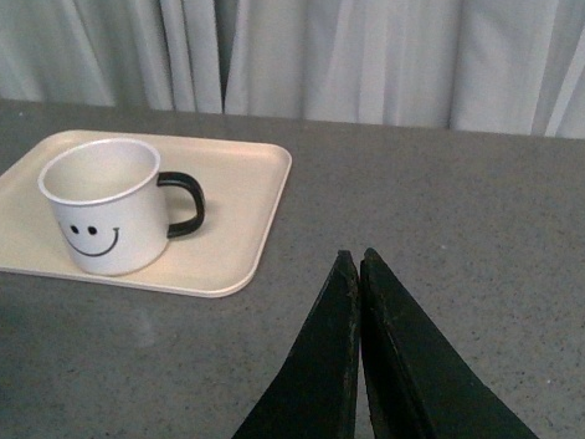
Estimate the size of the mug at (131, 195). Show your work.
Actual size ≈ 10.5 cm
Edge pixels: (60, 228), (184, 172)
Size in the image = √((184 - 60)² + (228 - 172)²) = 136 px
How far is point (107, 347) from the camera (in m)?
0.367
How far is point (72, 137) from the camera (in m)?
0.622
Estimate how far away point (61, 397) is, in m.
0.334
